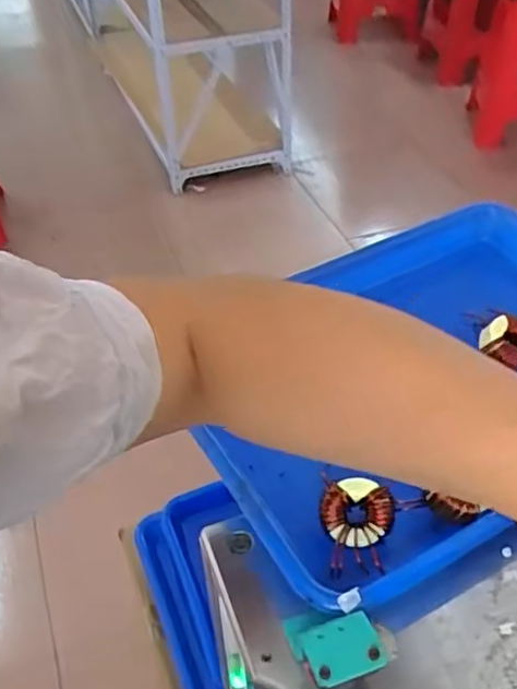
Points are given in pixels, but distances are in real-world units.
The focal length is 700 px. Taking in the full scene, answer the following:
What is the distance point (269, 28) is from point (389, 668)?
2.545m

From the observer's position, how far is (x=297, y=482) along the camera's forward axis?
1.421 ft

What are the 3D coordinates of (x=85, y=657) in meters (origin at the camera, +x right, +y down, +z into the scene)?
(-0.334, 0.605, 1.307)

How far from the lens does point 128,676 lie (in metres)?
1.280

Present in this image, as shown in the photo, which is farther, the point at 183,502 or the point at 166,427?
the point at 183,502

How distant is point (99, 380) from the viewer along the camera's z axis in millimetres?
251

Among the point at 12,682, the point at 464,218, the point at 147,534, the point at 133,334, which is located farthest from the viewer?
the point at 12,682

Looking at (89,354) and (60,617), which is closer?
(89,354)

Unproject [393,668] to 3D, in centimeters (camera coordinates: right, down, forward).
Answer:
(7.3, 17.7, 36.3)

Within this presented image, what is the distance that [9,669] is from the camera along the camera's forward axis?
1.291m

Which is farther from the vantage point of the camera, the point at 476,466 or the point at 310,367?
the point at 310,367

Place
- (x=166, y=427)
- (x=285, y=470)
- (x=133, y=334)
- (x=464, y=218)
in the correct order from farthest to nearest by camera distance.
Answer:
(x=464, y=218)
(x=285, y=470)
(x=166, y=427)
(x=133, y=334)

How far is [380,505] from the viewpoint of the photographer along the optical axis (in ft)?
1.286

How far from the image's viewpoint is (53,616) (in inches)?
53.42

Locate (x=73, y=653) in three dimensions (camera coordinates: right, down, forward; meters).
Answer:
(-0.358, 0.599, 1.313)

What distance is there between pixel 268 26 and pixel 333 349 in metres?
2.496

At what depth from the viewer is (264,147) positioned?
107.54 inches

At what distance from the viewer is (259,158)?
278.9 centimetres

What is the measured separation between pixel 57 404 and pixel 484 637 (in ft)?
0.860

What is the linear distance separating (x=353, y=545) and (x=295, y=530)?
0.130ft

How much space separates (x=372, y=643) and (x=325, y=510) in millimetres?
90

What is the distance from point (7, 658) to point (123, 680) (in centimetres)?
23.3

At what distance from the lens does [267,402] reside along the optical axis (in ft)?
1.049
